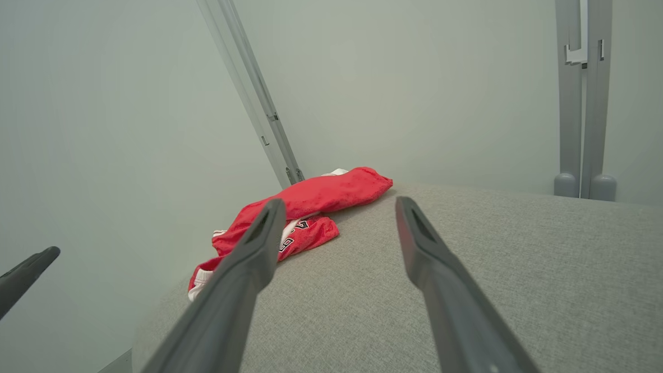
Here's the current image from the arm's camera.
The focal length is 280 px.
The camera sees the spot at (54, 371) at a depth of 677 millimetres.
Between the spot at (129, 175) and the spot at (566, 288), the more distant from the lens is the spot at (129, 175).
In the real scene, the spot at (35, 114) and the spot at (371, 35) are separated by 852 millimetres, point to point.
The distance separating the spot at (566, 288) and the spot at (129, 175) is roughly 926 millimetres.
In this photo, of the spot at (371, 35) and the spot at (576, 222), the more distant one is the spot at (371, 35).
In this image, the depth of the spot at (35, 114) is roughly 610 millimetres.
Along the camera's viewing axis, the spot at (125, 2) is 685 millimetres out.
